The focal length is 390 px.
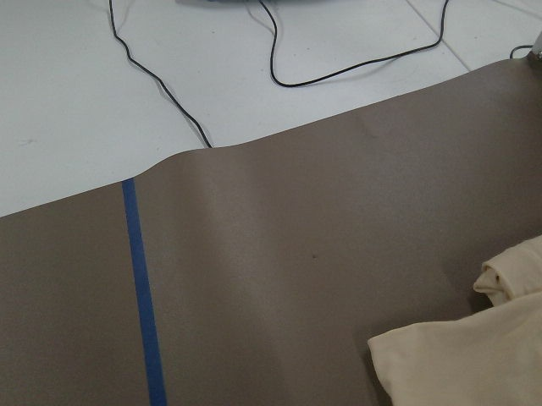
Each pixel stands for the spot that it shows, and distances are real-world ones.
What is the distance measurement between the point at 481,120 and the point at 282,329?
23.1 centimetres

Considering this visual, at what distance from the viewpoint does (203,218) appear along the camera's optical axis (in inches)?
11.71

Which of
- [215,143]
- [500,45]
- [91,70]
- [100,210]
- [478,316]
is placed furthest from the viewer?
[91,70]

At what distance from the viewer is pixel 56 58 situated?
0.588 meters

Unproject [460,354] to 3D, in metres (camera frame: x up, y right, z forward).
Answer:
(-0.088, 0.111, 0.232)

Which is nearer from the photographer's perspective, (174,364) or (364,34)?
(174,364)

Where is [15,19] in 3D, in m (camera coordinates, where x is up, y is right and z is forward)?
(0.313, -0.429, 0.655)

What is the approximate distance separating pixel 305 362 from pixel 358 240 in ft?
0.294

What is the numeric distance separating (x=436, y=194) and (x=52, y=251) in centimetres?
28.9

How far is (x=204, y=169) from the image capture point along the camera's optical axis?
1.045ft

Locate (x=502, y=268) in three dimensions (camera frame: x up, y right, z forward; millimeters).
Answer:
(-38, 139, 237)

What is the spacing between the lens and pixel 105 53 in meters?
0.582

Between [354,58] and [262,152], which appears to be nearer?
[262,152]

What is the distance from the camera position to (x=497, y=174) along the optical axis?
0.292 metres

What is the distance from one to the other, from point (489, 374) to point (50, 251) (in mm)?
306

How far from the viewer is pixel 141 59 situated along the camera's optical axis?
1.863 ft

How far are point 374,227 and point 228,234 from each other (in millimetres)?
106

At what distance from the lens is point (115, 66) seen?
56.5 centimetres

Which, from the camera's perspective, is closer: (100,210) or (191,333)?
(191,333)

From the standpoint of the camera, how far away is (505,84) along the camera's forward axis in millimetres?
335

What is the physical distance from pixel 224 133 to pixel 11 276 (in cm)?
27.3

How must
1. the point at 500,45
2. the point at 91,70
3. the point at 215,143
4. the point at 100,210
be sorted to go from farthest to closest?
the point at 91,70, the point at 500,45, the point at 215,143, the point at 100,210

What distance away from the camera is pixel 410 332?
0.785ft
